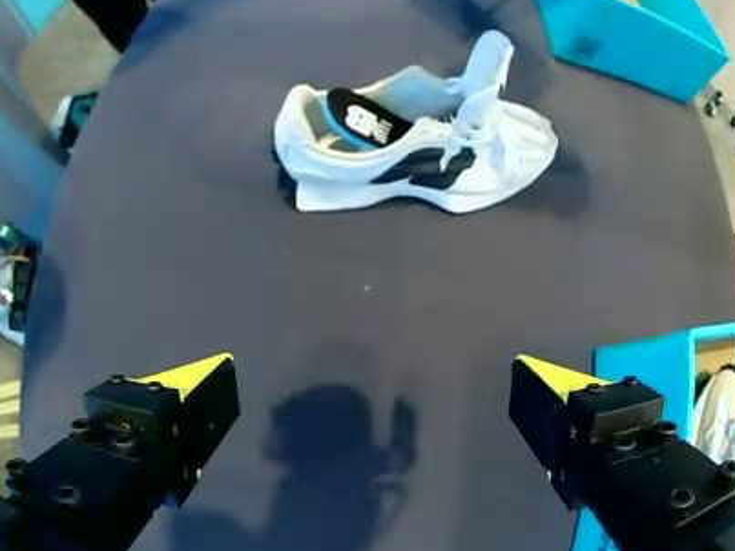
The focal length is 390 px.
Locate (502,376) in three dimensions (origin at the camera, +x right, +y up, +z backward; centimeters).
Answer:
(12.9, -10.1, -34.9)

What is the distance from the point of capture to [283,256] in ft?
1.193

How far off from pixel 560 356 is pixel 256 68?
0.483 metres

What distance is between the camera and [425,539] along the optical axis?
30.9 centimetres

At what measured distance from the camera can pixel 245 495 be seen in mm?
310

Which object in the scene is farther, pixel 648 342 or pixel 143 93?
pixel 143 93

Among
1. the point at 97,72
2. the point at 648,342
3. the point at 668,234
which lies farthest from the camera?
the point at 97,72

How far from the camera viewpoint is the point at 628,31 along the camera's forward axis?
1.173 ft

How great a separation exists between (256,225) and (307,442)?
8.42 inches

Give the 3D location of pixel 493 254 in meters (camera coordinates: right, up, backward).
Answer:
(0.127, 0.019, -0.375)

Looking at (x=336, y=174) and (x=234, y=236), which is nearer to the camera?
(x=336, y=174)

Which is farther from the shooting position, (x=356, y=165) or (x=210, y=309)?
(x=210, y=309)

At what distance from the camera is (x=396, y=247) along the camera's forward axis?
372mm

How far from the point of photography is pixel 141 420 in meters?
0.069

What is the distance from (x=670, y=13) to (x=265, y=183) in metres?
0.791

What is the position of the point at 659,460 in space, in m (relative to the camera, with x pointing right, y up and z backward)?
(0.058, -0.041, -0.055)

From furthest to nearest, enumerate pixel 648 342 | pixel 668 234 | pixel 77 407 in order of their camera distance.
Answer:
pixel 668 234 > pixel 77 407 > pixel 648 342

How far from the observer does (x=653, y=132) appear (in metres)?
0.430

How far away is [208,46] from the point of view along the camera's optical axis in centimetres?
42.0

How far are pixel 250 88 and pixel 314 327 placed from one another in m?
0.289

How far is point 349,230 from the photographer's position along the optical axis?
373 millimetres

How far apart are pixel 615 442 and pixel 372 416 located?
0.946 feet

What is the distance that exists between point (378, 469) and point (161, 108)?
469 mm
